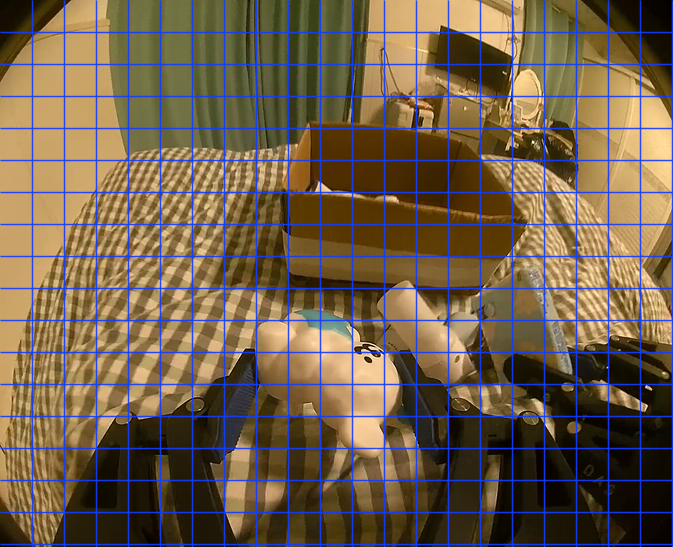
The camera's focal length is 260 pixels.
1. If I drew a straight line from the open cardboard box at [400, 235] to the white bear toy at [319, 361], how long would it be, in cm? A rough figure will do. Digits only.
14
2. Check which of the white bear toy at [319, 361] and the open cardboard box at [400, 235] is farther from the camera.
open cardboard box
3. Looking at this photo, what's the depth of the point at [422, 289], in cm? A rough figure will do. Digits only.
26
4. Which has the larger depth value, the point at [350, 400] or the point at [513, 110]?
point at [513, 110]
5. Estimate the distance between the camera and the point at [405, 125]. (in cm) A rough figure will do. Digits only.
152
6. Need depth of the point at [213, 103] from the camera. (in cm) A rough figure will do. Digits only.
114
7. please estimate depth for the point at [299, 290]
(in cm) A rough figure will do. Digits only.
25
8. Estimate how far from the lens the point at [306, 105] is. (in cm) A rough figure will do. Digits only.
184
